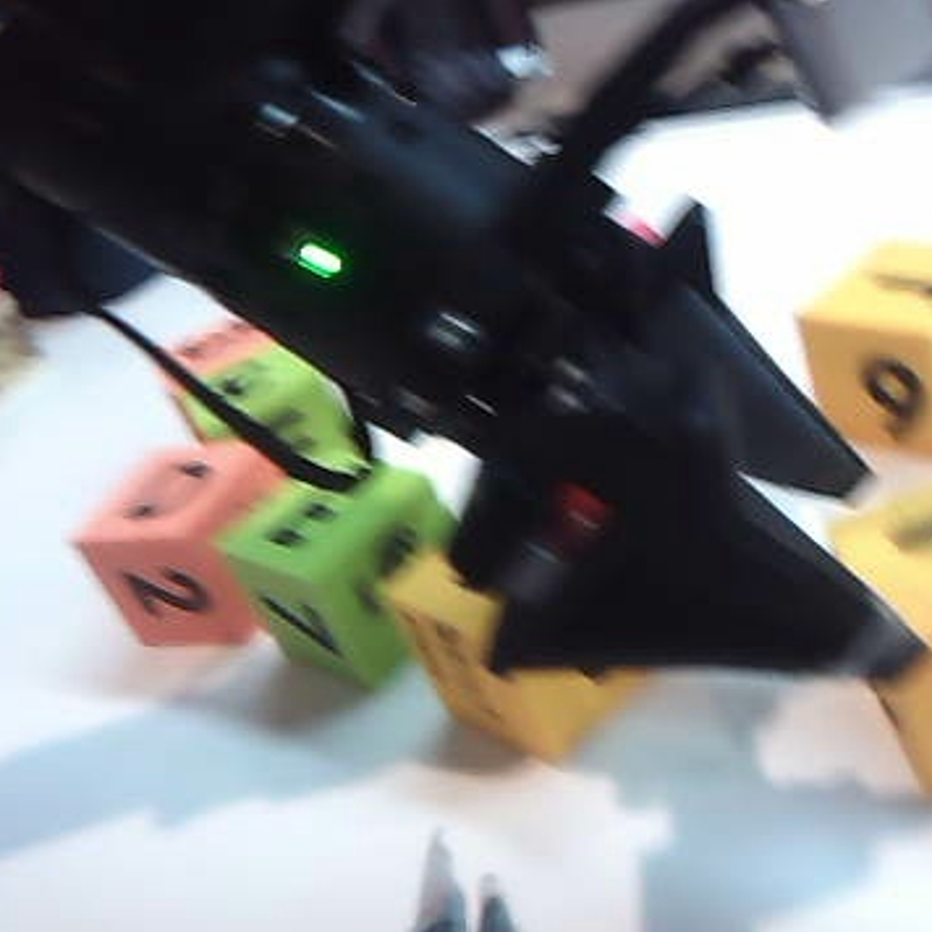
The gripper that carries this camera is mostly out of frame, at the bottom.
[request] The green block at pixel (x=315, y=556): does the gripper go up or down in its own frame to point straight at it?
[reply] Down.
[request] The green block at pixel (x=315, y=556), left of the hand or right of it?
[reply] Left.
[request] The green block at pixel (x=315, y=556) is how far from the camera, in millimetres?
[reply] About 347 millimetres.
